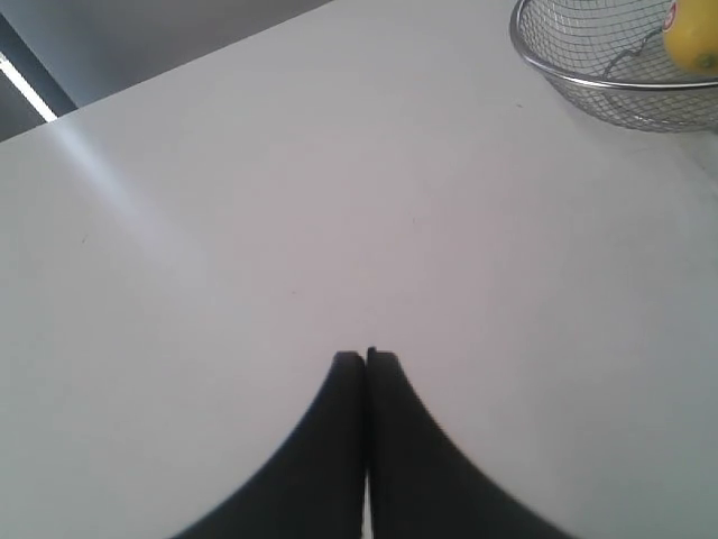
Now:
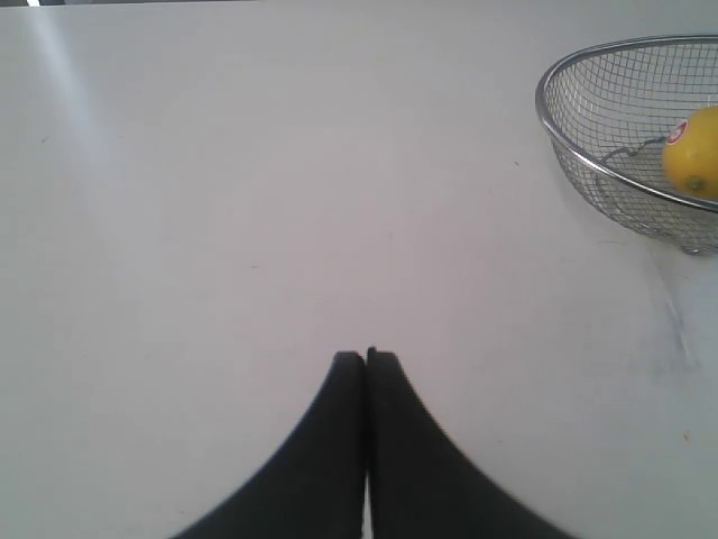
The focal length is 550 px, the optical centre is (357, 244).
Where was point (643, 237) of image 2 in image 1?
[671, 134]
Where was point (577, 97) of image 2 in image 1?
[558, 18]
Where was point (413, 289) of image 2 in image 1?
[450, 265]
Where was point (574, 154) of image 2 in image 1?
[567, 79]
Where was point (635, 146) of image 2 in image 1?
[637, 45]
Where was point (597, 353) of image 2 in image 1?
[654, 268]
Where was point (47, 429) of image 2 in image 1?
[153, 504]
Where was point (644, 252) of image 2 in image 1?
[676, 148]
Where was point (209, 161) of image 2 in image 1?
[228, 209]
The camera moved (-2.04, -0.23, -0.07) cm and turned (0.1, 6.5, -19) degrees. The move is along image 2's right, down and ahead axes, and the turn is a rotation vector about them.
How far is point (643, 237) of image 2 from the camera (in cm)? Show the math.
Match in image 1: (671, 134)
Lens distortion: small
Without the rotation = (671, 134) rotated by (-0.1, -6.5, 19) degrees = (611, 233)
Disparity in x = 611 - 643 = -32 px
Pixels from centre = 611 - 357 = 254 px
Depth = (focal length * move right - pixels from centre * move ahead) / disparity = (550 * (-2.04) - 254 * (-0.07)) / (-32) = (-1122 - (-17.78)) / (-32) = -1104.22 / (-32) = 34.5 cm
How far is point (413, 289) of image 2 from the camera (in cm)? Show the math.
Match in image 1: (450, 265)
Lens distortion: small
Without the rotation = (450, 265) rotated by (-0.1, -6.5, 19) degrees = (376, 284)
Disparity in x = 376 - 413 = -37 px
Pixels from centre = 376 - 357 = 19 px
Depth = (focal length * move right - pixels from centre * move ahead) / disparity = (550 * (-2.04) - 19 * (-0.07)) / (-37) = (-1122 - (-1.33)) / (-37) = -1120.67 / (-37) = 30.3 cm
